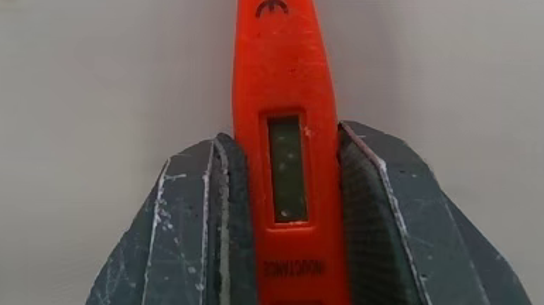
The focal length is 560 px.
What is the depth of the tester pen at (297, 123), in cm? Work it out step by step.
Actual size ≈ 1.7 cm
Opposite edges: (235, 128), (337, 120)
Apparent size = √((337 − 235)² + (128 − 120)²) = 102 px
Distance = focal length × actual size / apparent size = 560 × 1.7 / 102 = 9.3 cm
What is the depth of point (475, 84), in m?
0.104
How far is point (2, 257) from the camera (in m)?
0.102
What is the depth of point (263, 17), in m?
0.095
